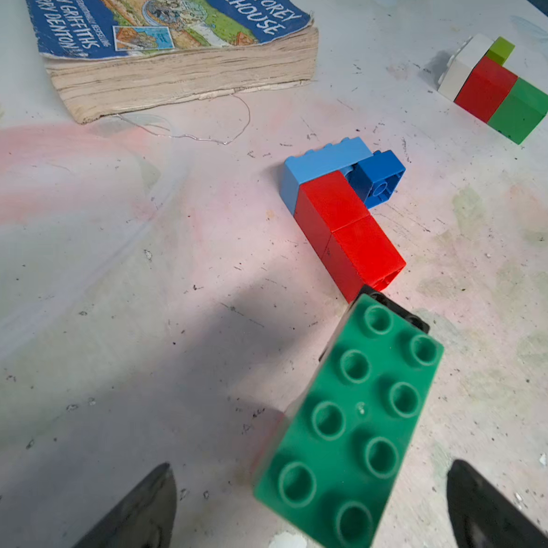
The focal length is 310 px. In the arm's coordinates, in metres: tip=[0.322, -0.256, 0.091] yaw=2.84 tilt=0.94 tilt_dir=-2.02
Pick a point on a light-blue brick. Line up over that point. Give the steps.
Light-blue brick: at (338, 157)
Where the gripper would land: (311, 466)
Error right in the picture: about 0.027 m
Error up in the picture: about 0.172 m
Picture right, in the arm's axes = (cos(yaw), sin(yaw)) = (cos(2.84), sin(2.84)) = (-0.955, 0.297)
Picture up, in the arm's axes = (-sin(yaw), cos(yaw)) = (-0.297, -0.955)
Move = error right * picture right + error up * picture up = 0.027 * (-0.955, 0.297) + 0.172 * (-0.297, -0.955) = (-0.077, -0.156) m
New position = tip + move = (0.322, -0.256) + (-0.077, -0.156) = (0.245, -0.412) m
Distance to move = sqrt((-0.077)^2 + (-0.156)^2) = 0.174 m
Lined up already (within 0.02 m)? 0.174 >= 0.02, so no
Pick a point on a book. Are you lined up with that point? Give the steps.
Book: at (133, 48)
Where the gripper would land: (311, 466)
Error right in the picture: about -0.115 m
Error up in the picture: about 0.236 m
Picture right, in the arm's axes = (cos(yaw), sin(yaw)) = (cos(2.84), sin(2.84)) = (-0.955, 0.297)
Picture up, in the arm's axes = (-sin(yaw), cos(yaw)) = (-0.297, -0.955)
Move = error right * picture right + error up * picture up = -0.115 * (-0.955, 0.297) + 0.236 * (-0.297, -0.955) = (0.040, -0.260) m
New position = tip + move = (0.322, -0.256) + (0.040, -0.260) = (0.362, -0.516) m
Distance to move = sqrt(0.040^2 + (-0.260)^2) = 0.263 m
Lined up (within 0.02 m)? 0.263 >= 0.02, so no
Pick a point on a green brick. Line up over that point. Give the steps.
Green brick: at (524, 106)
Where the gripper would land: (311, 466)
Error right in the picture: about 0.208 m
Error up in the picture: about 0.268 m
Picture right, in the arm's axes = (cos(yaw), sin(yaw)) = (cos(2.84), sin(2.84)) = (-0.955, 0.297)
Picture up, in the arm's axes = (-sin(yaw), cos(yaw)) = (-0.297, -0.955)
Move = error right * picture right + error up * picture up = 0.208 * (-0.955, 0.297) + 0.268 * (-0.297, -0.955) = (-0.278, -0.194) m
New position = tip + move = (0.322, -0.256) + (-0.278, -0.194) = (0.044, -0.450) m
Distance to move = sqrt((-0.278)^2 + (-0.194)^2) = 0.339 m
Lined up already (within 0.02 m)? 0.339 >= 0.02, so no
